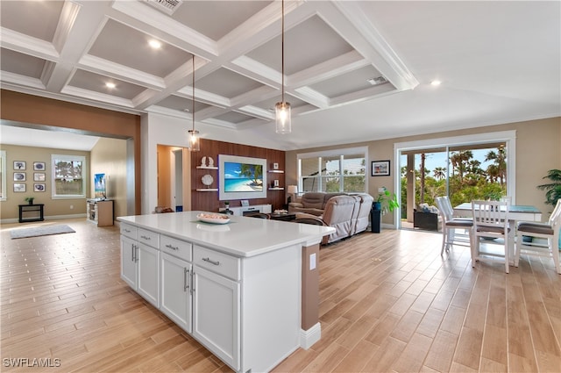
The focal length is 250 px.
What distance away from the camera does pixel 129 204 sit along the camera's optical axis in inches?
238

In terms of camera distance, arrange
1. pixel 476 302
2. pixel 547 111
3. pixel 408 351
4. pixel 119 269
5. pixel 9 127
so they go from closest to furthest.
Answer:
1. pixel 408 351
2. pixel 476 302
3. pixel 119 269
4. pixel 547 111
5. pixel 9 127

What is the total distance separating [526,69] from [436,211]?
3818mm

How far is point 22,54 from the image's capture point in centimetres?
333

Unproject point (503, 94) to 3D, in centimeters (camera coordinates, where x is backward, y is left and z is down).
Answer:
(-431, -381, -157)

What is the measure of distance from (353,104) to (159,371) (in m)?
5.24

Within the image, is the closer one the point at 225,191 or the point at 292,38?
the point at 292,38

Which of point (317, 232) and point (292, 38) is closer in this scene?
point (317, 232)

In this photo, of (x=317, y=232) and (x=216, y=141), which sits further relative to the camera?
(x=216, y=141)

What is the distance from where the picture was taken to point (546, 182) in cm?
486

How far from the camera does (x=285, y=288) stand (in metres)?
1.77

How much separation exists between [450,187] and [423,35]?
4.61 m

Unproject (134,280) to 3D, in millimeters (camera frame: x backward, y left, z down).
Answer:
(-2660, 1538, 989)

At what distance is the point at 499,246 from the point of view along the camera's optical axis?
15.6 ft

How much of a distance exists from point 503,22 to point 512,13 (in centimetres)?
13

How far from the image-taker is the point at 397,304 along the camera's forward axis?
8.50 ft

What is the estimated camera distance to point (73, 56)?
10.3ft

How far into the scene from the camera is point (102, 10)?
231 cm

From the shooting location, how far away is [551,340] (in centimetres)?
196

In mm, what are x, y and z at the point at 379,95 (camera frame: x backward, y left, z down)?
(-4496, -1772, -1624)

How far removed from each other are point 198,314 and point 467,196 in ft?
21.5

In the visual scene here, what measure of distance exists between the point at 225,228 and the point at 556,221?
14.4 feet

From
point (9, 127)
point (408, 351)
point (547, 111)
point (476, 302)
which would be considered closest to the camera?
point (408, 351)
